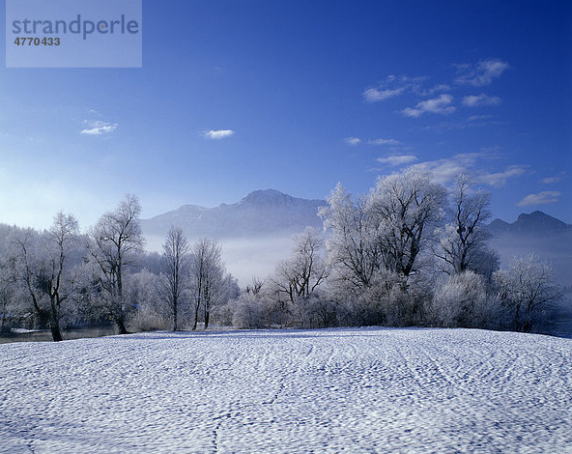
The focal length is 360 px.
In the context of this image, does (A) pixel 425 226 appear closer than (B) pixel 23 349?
No

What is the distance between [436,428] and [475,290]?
85.4ft

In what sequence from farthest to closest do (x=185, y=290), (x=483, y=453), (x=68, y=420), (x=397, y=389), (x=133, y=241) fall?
(x=185, y=290) > (x=133, y=241) > (x=397, y=389) > (x=68, y=420) > (x=483, y=453)

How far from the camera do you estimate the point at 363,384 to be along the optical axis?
9.76 meters

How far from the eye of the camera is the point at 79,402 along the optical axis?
8.47 m

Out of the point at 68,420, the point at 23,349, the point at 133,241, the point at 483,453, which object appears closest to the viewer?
the point at 483,453

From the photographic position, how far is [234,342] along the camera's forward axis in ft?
61.6

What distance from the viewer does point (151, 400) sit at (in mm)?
8634

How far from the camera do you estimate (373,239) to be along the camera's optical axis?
32.3 m

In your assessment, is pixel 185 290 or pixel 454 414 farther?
pixel 185 290

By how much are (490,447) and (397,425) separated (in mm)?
1573

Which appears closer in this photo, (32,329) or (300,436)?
(300,436)

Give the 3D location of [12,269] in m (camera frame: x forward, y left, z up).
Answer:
(27.65, 20.89, -3.22)

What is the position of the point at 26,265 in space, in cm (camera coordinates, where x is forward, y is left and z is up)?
(2754, 1971, -291)

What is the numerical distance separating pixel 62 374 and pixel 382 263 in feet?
92.0

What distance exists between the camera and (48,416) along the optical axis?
24.5ft

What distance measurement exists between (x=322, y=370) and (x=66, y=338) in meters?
28.8

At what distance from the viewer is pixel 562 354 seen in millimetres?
13353

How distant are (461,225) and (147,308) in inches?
1222

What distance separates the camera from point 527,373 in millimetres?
10626

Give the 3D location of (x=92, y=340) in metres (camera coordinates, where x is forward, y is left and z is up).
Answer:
(20.67, 11.04, -6.48)

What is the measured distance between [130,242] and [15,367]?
794 inches

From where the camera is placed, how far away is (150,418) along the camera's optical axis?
7360 millimetres
